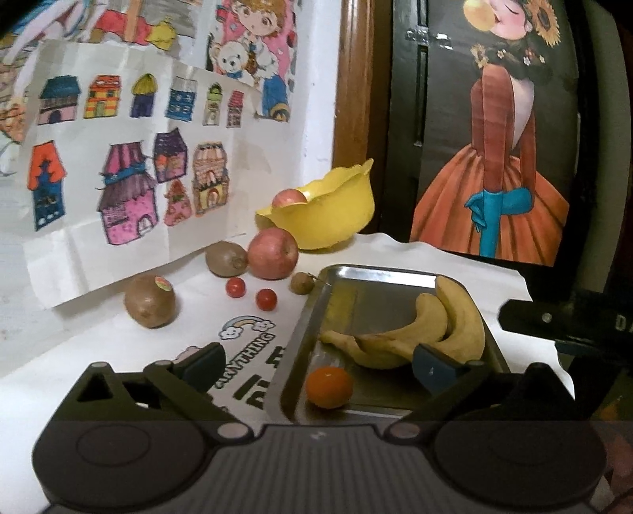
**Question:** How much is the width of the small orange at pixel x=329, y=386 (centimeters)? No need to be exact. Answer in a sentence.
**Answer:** Width-wise, the small orange at pixel x=329, y=386 comes in at 3 centimeters.

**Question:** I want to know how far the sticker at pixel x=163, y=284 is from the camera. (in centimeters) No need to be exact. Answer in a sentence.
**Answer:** The depth of the sticker at pixel x=163, y=284 is 27 centimeters.

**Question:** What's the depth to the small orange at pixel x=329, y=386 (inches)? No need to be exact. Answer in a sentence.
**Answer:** The depth of the small orange at pixel x=329, y=386 is 8 inches.

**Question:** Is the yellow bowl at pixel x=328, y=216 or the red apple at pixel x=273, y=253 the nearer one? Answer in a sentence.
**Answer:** When the yellow bowl at pixel x=328, y=216 and the red apple at pixel x=273, y=253 are compared by distance to the camera, the closer is the red apple.

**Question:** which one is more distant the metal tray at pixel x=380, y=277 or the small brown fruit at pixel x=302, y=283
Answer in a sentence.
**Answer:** When the metal tray at pixel x=380, y=277 and the small brown fruit at pixel x=302, y=283 are compared by camera distance, the farther is the metal tray.

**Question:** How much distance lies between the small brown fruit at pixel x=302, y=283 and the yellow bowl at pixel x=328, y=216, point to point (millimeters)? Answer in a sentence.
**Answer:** From the small brown fruit at pixel x=302, y=283 to the yellow bowl at pixel x=328, y=216 it is 134 millimeters.

